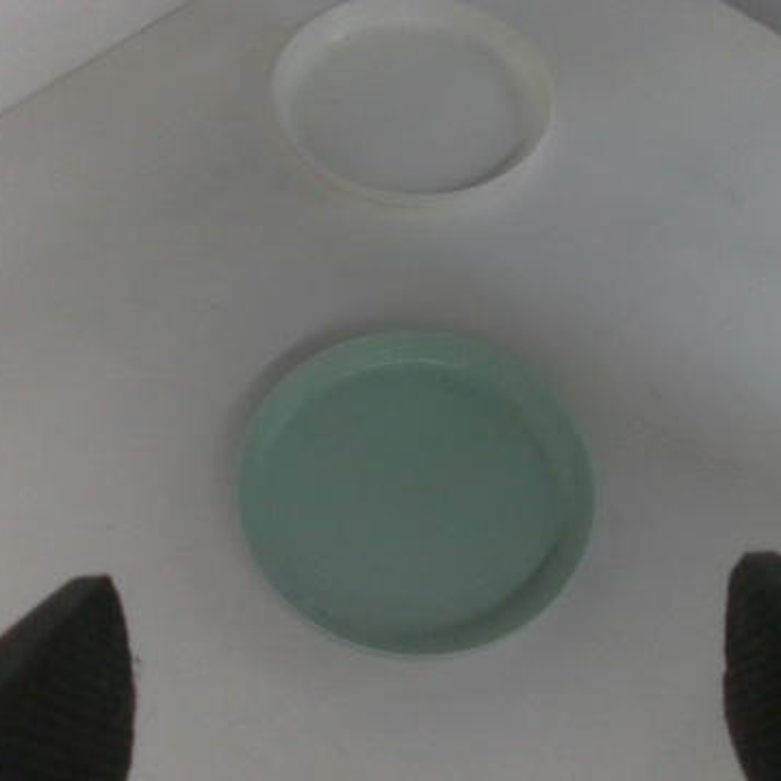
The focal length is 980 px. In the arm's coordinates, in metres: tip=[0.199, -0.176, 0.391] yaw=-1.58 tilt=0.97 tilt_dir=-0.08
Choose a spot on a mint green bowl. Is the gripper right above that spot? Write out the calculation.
Mint green bowl: pixel (417, 491)
Going straight down, the gripper lands: below the picture
Error right in the picture ≈ 0.035 m
Error up in the picture ≈ 0.217 m
Picture right, in the arm's axes = (cos(yaw), sin(yaw)) = (cos(-1.58), sin(-1.58)) = (-0.009, -1.000)
Picture up, in the arm's axes = (-sin(yaw), cos(yaw)) = (1.000, -0.009)
Move = error right × picture right + error up × picture up = 0.035 × (-0.009, -1.000) + 0.217 × (1.000, -0.009) = (0.217, -0.037) m
Target = tip + move = (0.199, -0.176) + (0.217, -0.037) = (0.416, -0.213) m
Distance to move = √(0.217² + (-0.037)²) = 0.220 m
Lined up (within 0.02 m)? 0.220 ≥ 0.02, so no
